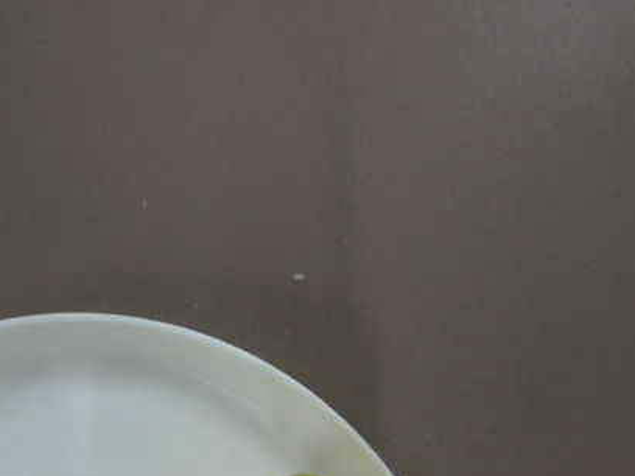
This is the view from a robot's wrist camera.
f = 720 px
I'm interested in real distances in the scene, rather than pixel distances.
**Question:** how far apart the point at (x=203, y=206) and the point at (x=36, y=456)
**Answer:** around 7.8 cm

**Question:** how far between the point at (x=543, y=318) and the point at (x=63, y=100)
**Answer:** around 14.3 cm

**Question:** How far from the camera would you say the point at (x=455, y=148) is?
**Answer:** around 20.4 cm

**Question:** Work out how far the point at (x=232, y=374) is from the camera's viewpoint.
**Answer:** around 17.4 cm

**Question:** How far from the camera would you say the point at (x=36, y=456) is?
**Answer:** around 17.4 cm

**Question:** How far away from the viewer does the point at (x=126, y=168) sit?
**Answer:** around 19.5 cm

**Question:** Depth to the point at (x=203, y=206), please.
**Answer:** around 19.5 cm

